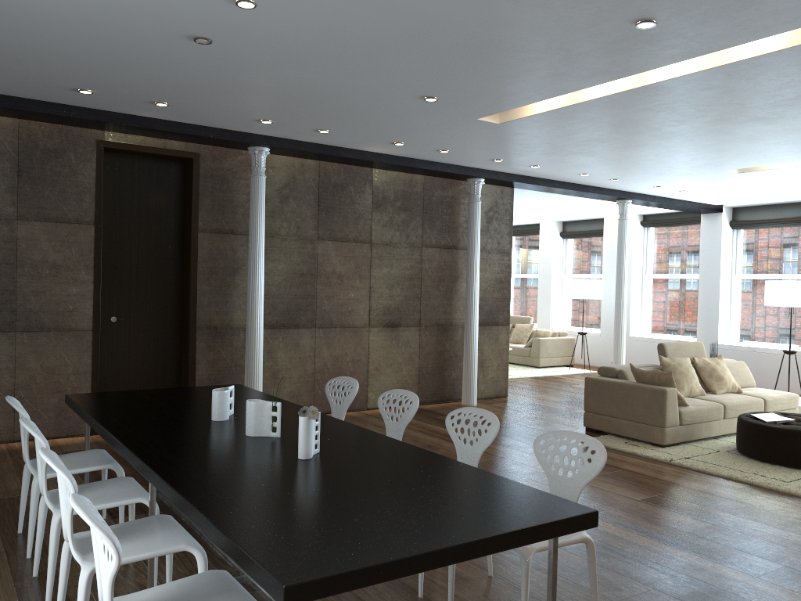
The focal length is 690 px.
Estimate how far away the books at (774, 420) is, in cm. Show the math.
Edges: (751, 414), (796, 421)
Real size ≈ 42.5 cm
Size in pixels = √((796 - 751)² + (421 - 414)²) = 46 px
Depth = focal length · real size / size in pixels = 690 · 42.5 / 46 = 637.5 cm
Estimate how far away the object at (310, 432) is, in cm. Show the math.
Edges: (309, 406), (308, 459)
Real size ≈ 23.5 cm
Size in pixels = √((309 - 308)² + (459 - 406)²) = 53 px
Depth = focal length · real size / size in pixels = 690 · 23.5 / 53 = 305.9 cm
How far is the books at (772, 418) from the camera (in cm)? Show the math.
Edges: (755, 417), (794, 418)
Real size ≈ 36.3 cm
Size in pixels = √((794 - 755)² + (418 - 417)²) = 39 px
Depth = focal length · real size / size in pixels = 690 · 36.3 / 39 = 642.2 cm
